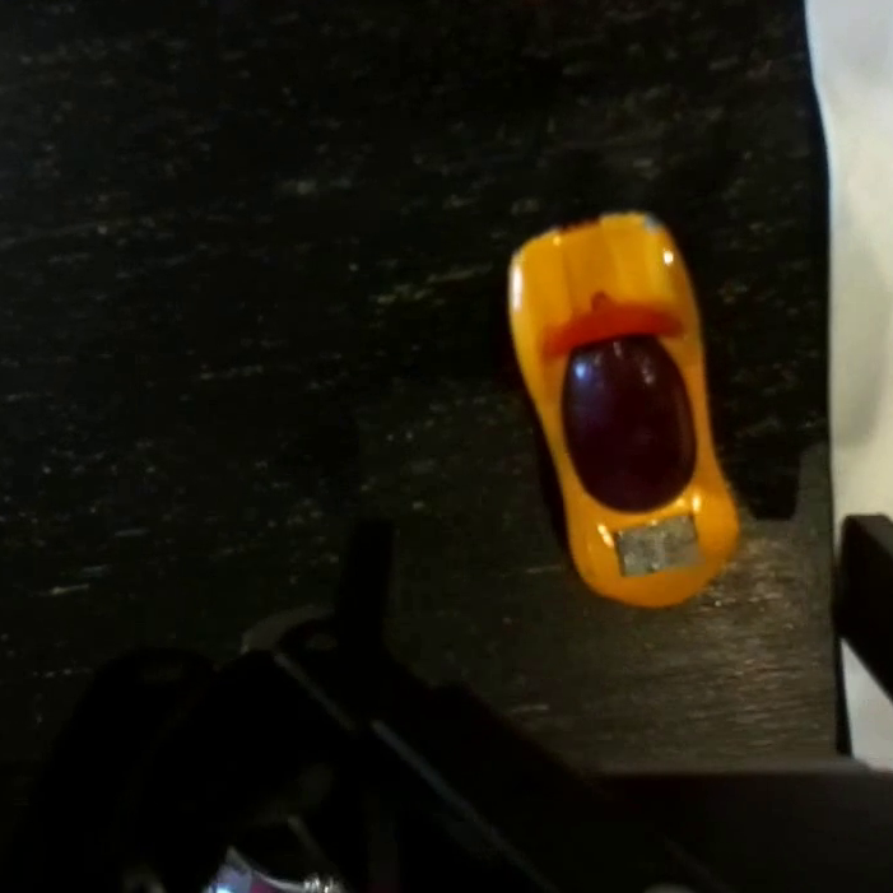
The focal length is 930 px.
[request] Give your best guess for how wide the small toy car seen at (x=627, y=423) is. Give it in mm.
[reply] 28
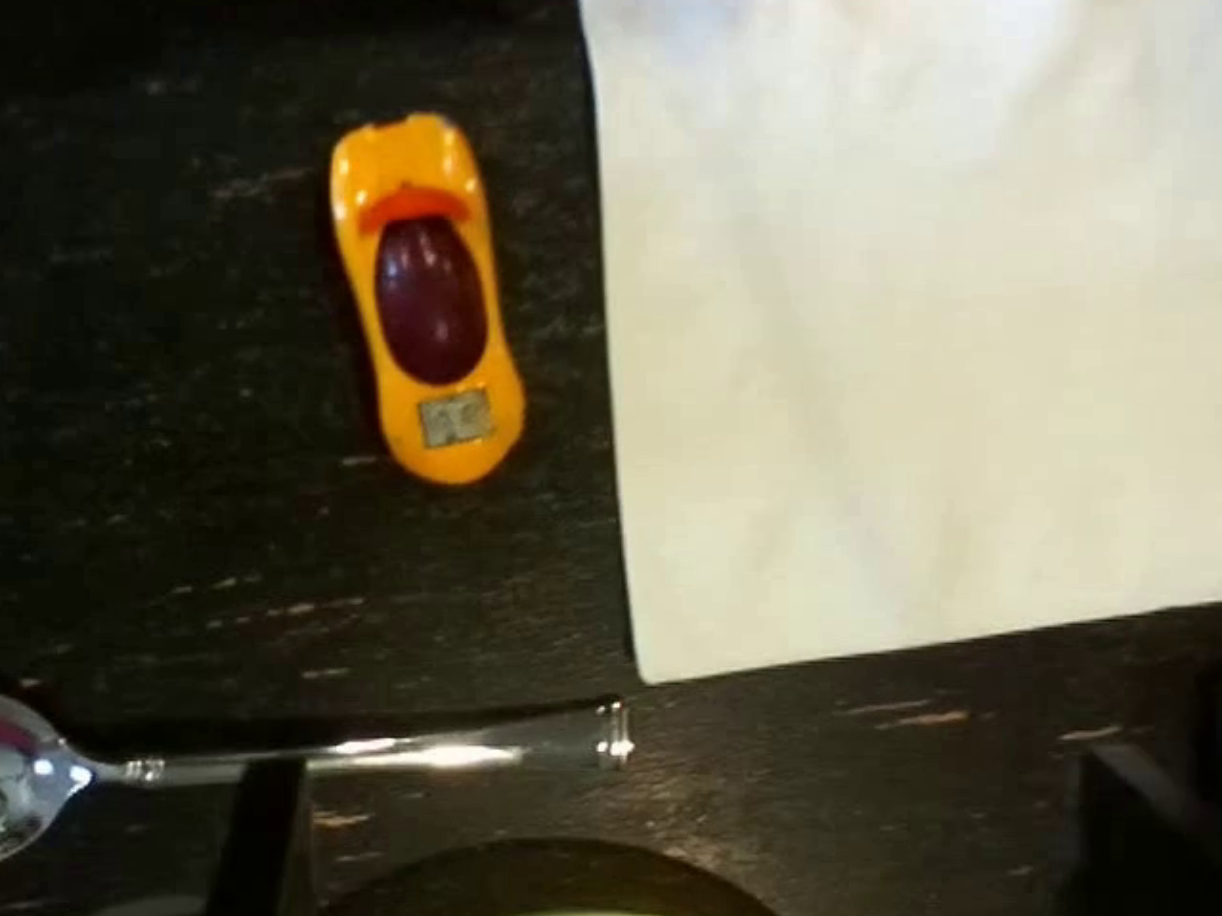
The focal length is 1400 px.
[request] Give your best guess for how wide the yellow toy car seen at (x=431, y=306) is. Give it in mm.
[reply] 28
